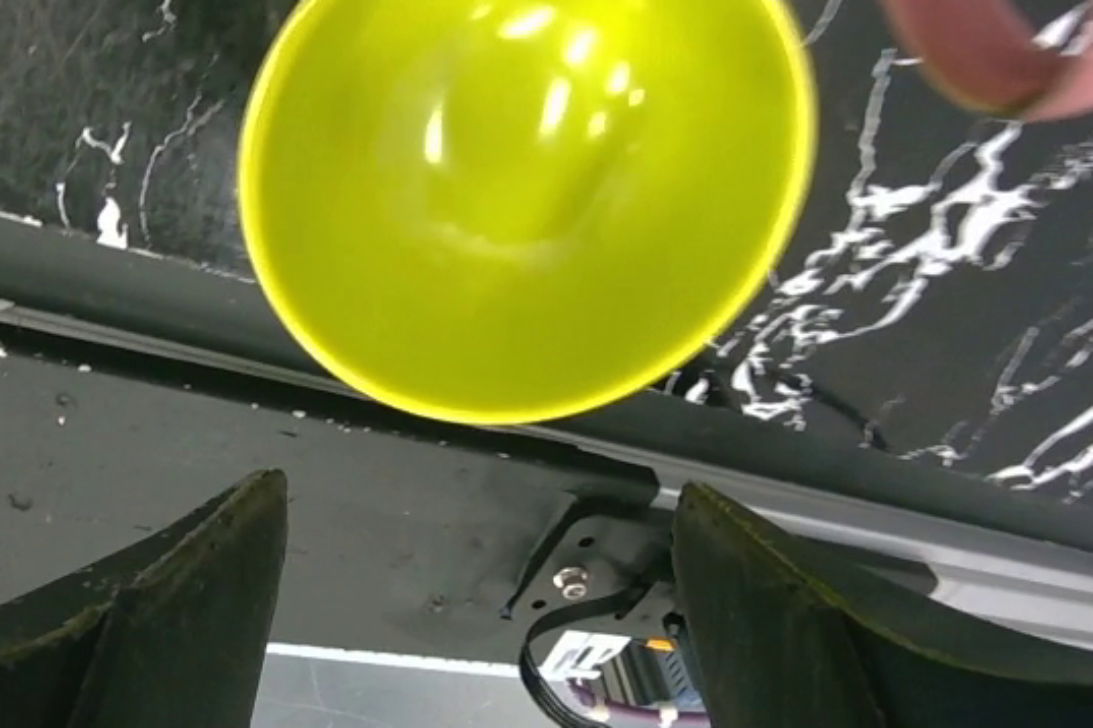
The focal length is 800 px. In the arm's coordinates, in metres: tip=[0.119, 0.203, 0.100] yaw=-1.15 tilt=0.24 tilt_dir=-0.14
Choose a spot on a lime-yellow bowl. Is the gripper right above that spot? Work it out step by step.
Lime-yellow bowl: pixel (526, 149)
Going straight down, the gripper lands at: (447, 349)
Gap right in the picture ≈ 0.025 m
Gap up in the picture ≈ 0.033 m
Picture right, in the arm's axes = (cos(yaw), sin(yaw)) = (cos(-1.15), sin(-1.15)) = (0.408, -0.913)
Picture up, in the arm's axes = (-sin(yaw), cos(yaw)) = (0.913, 0.408)
Move = gap right · picture right + gap up · picture up = 0.025 · (0.408, -0.913) + 0.033 · (0.913, 0.408) = (0.040, -0.009) m
Goal = tip + move = (0.119, 0.203) + (0.040, -0.009) = (0.159, 0.194) m
Distance to move = √(0.040² + (-0.009)²) = 0.041 m
Lined up (within 0.02 m)? 0.041 ≥ 0.02, so no
